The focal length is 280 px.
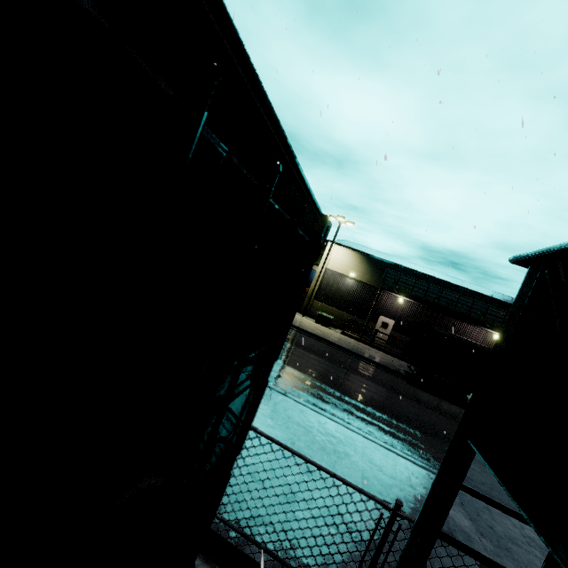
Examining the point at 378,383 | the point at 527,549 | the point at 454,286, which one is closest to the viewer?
the point at 527,549

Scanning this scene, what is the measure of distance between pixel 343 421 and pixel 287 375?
320 centimetres

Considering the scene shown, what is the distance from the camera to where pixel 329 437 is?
24.4 ft

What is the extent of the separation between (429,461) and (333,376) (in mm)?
5174

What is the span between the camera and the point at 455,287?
84.3 feet

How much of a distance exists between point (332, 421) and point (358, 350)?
13282 millimetres

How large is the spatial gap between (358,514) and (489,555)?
280 cm

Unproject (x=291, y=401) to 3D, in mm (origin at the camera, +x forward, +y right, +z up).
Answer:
(8602, 228, -3562)

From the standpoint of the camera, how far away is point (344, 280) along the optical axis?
28.3 m

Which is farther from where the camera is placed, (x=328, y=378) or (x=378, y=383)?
(x=378, y=383)

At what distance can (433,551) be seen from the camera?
16.5 ft

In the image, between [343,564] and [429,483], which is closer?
[343,564]

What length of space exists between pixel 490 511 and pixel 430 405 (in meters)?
8.63

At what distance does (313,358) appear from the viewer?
15062 mm

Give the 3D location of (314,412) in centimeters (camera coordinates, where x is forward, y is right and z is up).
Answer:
(850, 92, -384)

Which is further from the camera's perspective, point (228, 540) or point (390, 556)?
point (390, 556)

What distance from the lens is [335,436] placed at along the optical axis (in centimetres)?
761

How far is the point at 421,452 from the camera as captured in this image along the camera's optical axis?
8562 millimetres

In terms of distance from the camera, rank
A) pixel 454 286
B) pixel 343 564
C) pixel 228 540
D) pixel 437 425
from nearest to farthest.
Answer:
pixel 228 540, pixel 343 564, pixel 437 425, pixel 454 286

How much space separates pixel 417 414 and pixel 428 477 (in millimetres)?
5866

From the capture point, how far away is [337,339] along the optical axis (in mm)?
21906

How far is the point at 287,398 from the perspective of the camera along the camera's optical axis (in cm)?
866

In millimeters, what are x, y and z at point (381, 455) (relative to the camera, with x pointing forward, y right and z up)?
(7527, 2576, -4552)
